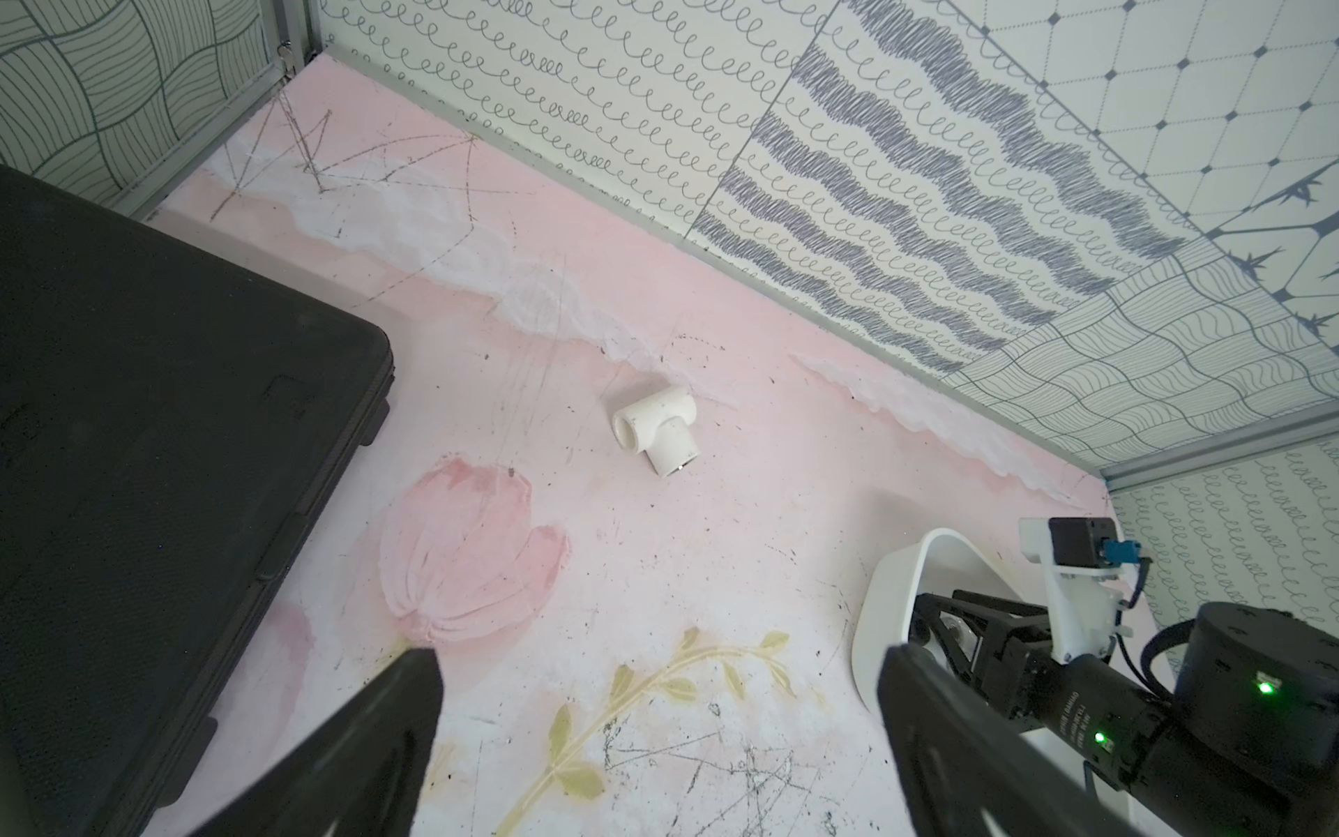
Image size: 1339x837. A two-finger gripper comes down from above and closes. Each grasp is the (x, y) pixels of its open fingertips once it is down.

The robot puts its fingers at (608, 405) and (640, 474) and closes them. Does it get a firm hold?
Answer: Yes

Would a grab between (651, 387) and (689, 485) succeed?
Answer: Yes

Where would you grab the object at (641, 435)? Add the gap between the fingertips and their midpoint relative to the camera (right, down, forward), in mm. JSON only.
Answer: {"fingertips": [[623, 397], [690, 477]], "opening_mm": 81, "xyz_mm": [-4, 22, 374]}

